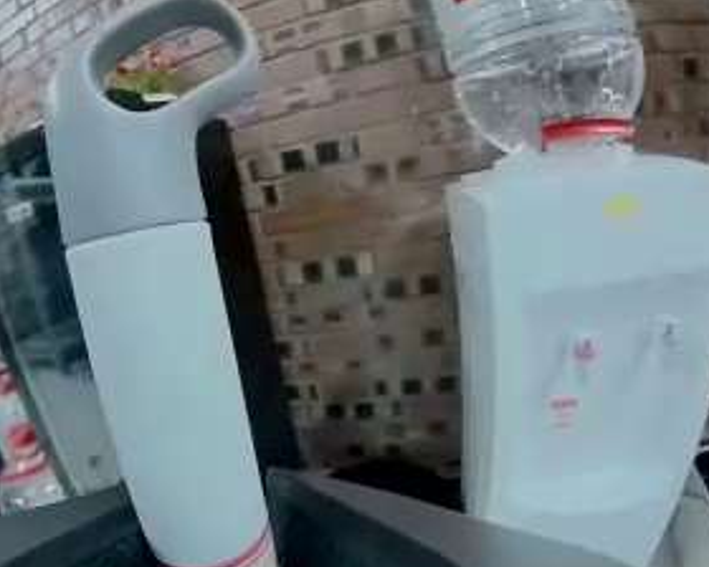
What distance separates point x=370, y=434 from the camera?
It's 1026 mm away.
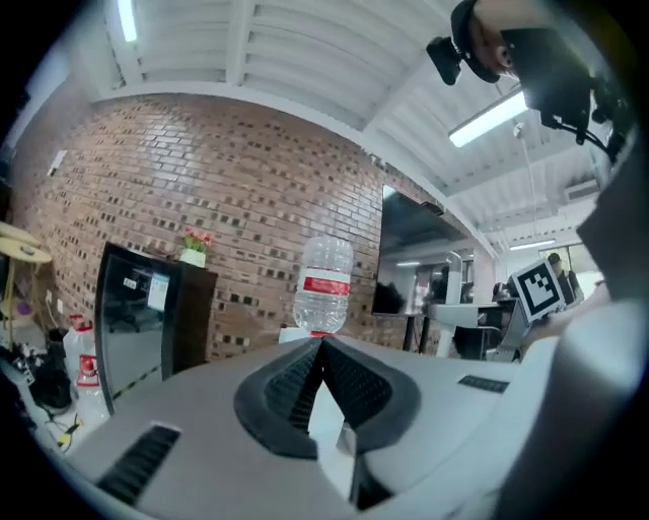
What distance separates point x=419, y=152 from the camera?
It's 1704 mm away.
